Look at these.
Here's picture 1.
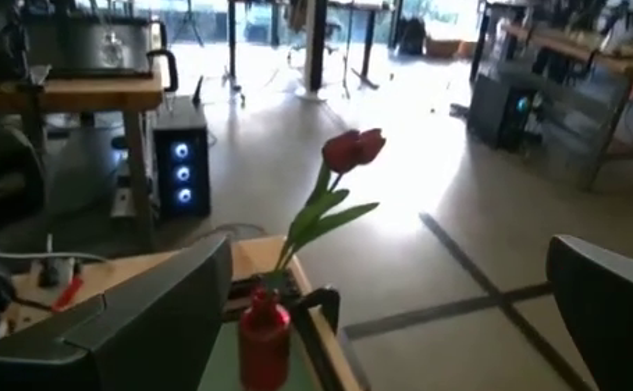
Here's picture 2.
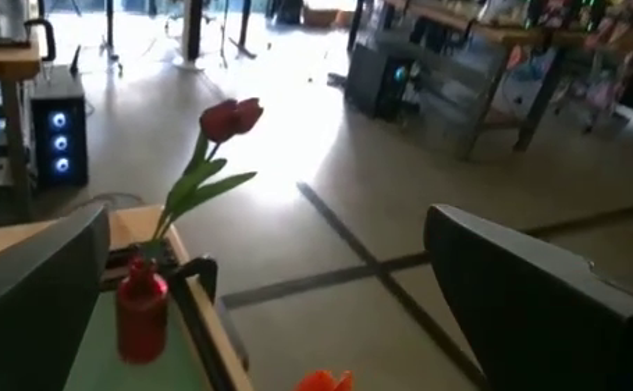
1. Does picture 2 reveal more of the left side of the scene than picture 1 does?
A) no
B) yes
A) no
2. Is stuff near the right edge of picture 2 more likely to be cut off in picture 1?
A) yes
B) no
A) yes
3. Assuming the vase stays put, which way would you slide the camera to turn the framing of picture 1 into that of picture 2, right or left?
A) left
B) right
B) right
